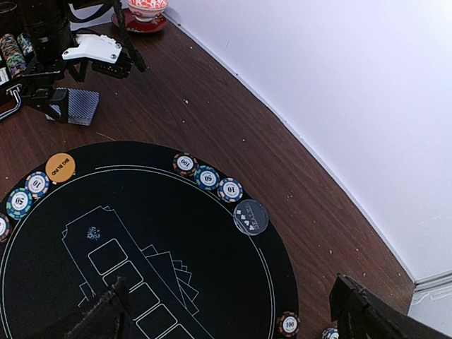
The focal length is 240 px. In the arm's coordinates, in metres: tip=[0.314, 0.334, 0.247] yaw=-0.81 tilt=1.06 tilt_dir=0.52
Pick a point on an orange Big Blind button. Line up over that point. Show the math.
Orange Big Blind button: pixel (60, 166)
Going straight down, the gripper lands at: (164, 304)
Offset right in the image ~ -0.182 m
Offset up in the image ~ 0.164 m
Image right, in the arm's axes = (cos(yaw), sin(yaw)) = (cos(-0.81), sin(-0.81)) = (0.689, -0.724)
Image up, in the arm's axes = (-sin(yaw), cos(yaw)) = (0.724, 0.689)
Move = offset right * image right + offset up * image up = -0.182 * (0.689, -0.724) + 0.164 * (0.724, 0.689) = (-0.007, 0.245) m
New position = tip + move = (0.314, 0.334) + (-0.007, 0.245) = (0.307, 0.579) m
Distance to move = sqrt((-0.007)**2 + 0.245**2) = 0.245 m
Lined up to begin with (within 0.02 m)? 0.245 >= 0.02, so no
